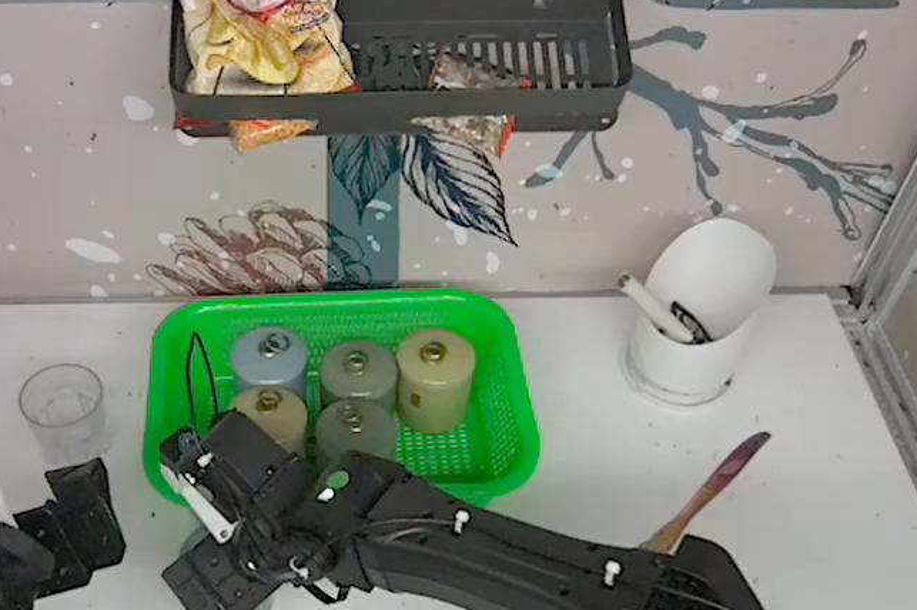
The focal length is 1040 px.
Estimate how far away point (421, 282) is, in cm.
124.9
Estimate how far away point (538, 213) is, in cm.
121.4
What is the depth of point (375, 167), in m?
1.159
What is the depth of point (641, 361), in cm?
110.5
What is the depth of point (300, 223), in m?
1.205
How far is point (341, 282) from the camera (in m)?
1.259
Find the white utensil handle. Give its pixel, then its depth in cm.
(665, 319), 106.1 cm
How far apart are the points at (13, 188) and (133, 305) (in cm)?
19.5
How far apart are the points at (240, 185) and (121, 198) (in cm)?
13.6
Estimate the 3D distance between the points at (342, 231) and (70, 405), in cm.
37.5
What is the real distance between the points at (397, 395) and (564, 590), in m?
0.526
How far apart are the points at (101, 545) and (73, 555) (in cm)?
2.4
